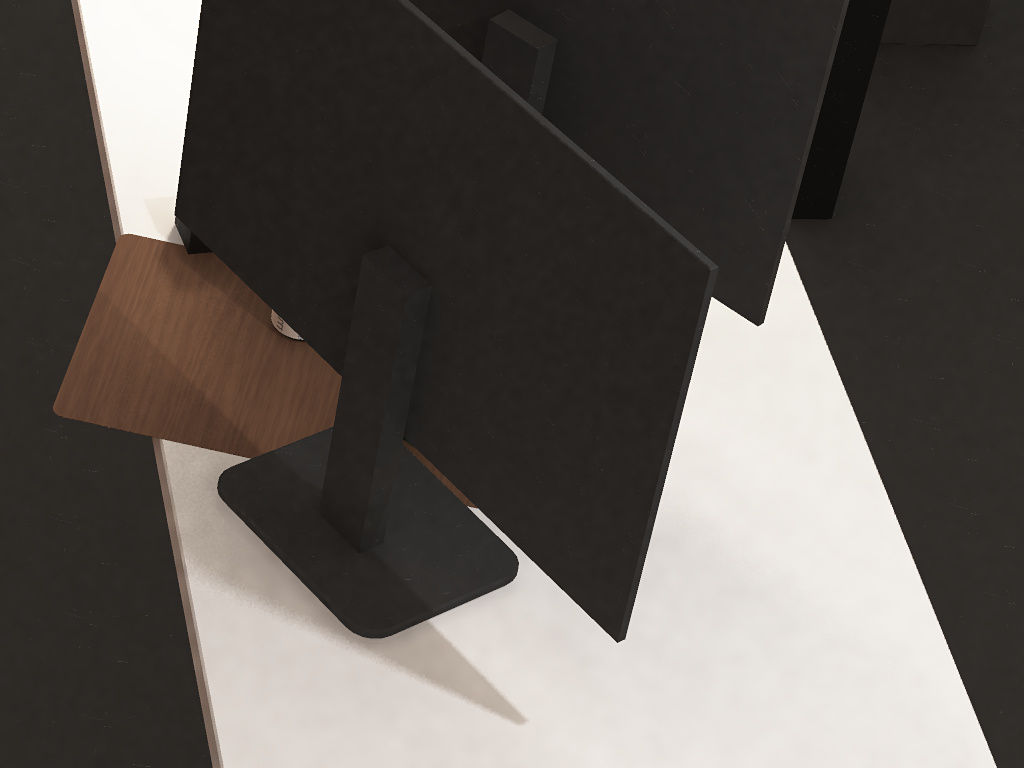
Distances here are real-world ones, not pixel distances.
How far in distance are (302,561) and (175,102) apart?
63.2cm

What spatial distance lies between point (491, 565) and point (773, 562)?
246 mm

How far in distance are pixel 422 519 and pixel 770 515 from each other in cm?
30.5

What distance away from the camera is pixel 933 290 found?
4.623m

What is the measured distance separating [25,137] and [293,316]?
169.5 cm

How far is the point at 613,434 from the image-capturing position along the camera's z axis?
2648 millimetres

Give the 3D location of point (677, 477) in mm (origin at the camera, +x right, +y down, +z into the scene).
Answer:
(140, 79, 3078)

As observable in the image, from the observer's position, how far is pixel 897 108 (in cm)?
492.4

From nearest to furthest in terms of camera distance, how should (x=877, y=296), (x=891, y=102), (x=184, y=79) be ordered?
(x=184, y=79) → (x=877, y=296) → (x=891, y=102)

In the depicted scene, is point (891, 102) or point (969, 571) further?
point (891, 102)

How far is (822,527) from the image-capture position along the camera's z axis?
3059 millimetres

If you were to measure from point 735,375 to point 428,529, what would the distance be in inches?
14.81

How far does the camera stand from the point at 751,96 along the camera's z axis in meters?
2.935

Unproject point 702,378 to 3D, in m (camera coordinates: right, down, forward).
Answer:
(0.167, -0.005, 3.186)

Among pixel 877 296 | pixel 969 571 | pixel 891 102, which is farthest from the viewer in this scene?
pixel 891 102

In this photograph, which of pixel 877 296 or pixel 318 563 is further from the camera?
pixel 877 296

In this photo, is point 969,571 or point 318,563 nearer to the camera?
point 318,563

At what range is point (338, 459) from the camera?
114.38 inches

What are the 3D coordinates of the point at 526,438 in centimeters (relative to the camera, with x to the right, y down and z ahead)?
(1.1, 4.1, 273.7)

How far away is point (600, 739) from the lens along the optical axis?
2.824 metres

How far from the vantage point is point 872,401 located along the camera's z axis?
14.534 ft

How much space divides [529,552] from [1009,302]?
6.441 feet

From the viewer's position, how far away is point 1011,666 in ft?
13.466
